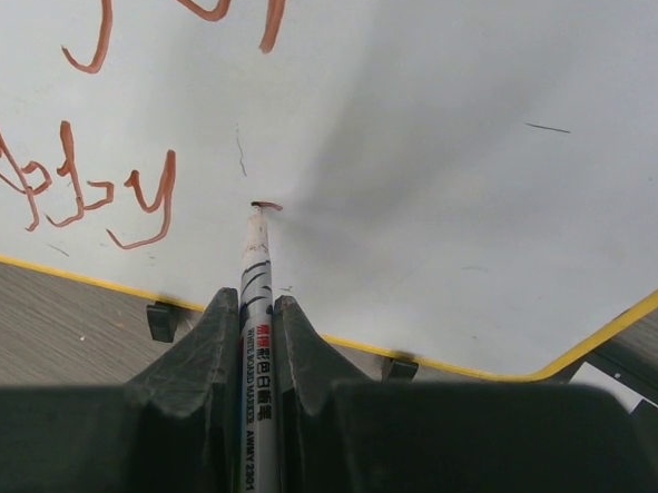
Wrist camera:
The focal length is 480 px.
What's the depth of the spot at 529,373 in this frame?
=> Maybe 261 millimetres.
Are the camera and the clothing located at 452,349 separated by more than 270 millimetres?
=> I can't see the clothing here.
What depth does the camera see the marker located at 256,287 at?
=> 144 millimetres or so.
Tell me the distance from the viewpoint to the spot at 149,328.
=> It's 277 millimetres away.
